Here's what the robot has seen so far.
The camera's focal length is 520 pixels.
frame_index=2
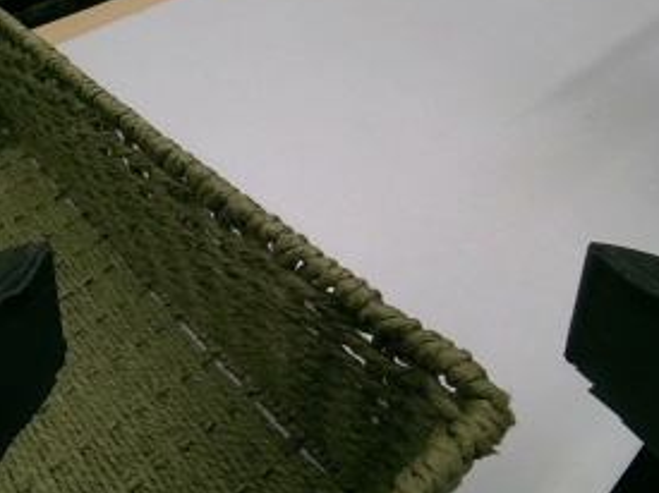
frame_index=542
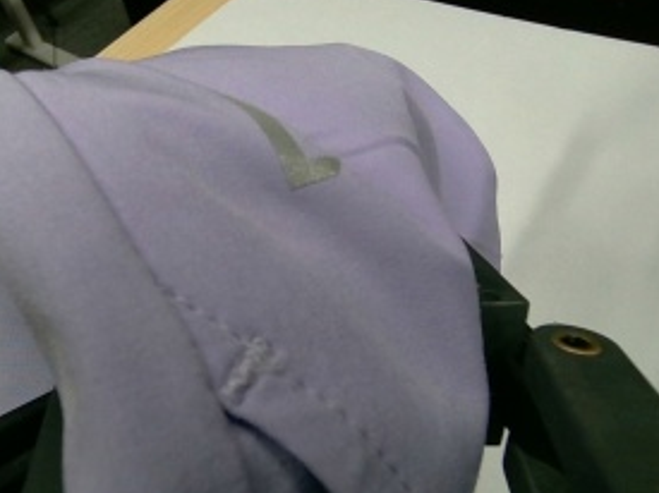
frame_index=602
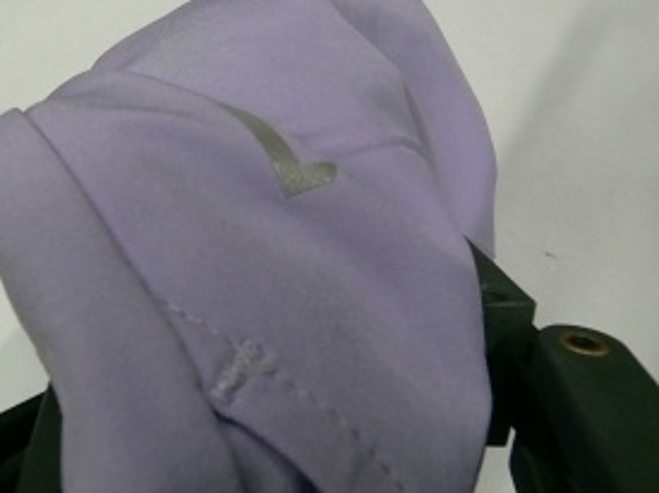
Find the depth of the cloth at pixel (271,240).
Roughly 0.067 meters from the viewpoint.
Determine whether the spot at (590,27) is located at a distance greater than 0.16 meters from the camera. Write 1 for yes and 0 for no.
1
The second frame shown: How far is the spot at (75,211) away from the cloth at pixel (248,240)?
About 0.022 meters apart.
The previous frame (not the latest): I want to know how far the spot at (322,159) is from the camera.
Depth: 0.080 meters.
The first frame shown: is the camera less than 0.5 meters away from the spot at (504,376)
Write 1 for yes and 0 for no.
1
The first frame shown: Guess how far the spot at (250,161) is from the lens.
0.327 meters.
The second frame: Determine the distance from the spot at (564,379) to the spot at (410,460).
approx 0.023 meters
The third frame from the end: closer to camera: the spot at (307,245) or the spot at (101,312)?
That would be the spot at (307,245).
